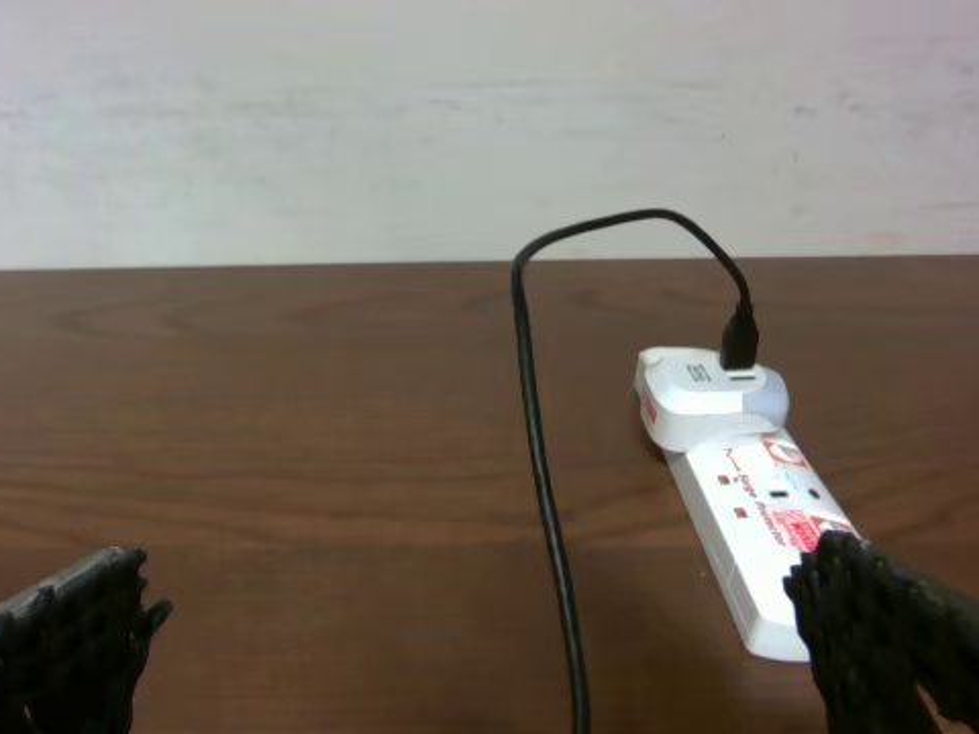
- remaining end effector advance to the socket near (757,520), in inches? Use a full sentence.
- Counting only the direction the gripper points, the socket near (757,520) is ahead of the jaw tips by 6.6 in.
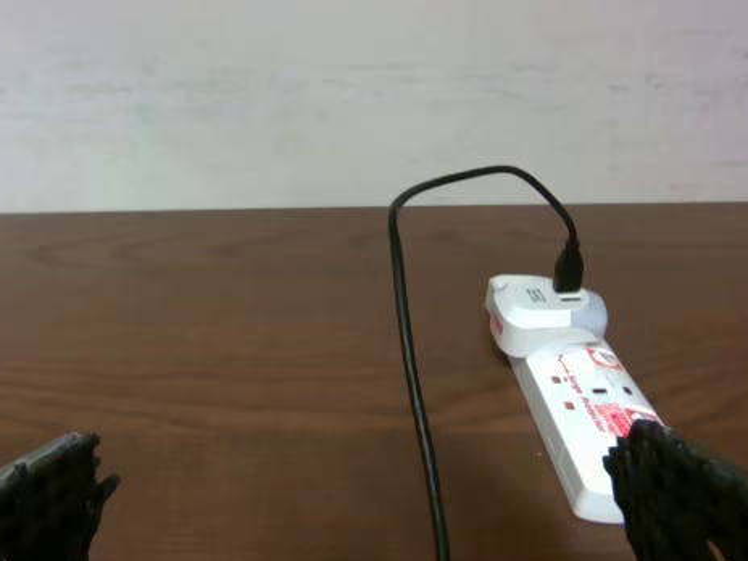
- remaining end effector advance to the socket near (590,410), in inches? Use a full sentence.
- Counting only the direction the gripper points, the socket near (590,410) is ahead of the jaw tips by 6.7 in.
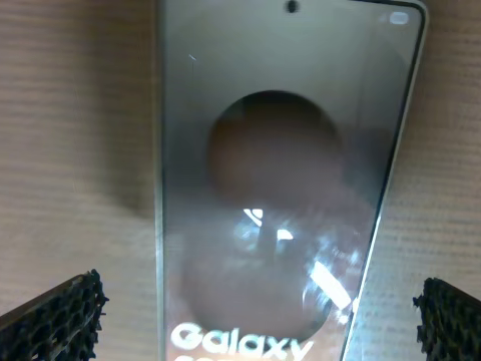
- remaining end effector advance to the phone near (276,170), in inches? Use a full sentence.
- Counting only the direction the gripper points, the phone near (276,170) is ahead of the jaw tips by 1.0 in.
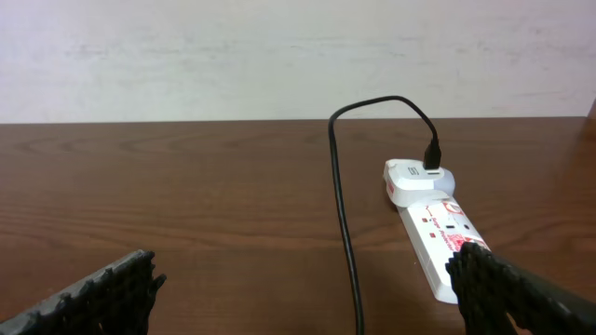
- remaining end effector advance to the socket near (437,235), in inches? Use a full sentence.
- Counting only the direction the gripper points, the socket near (437,235) is ahead of the jaw tips by 6.7 in.
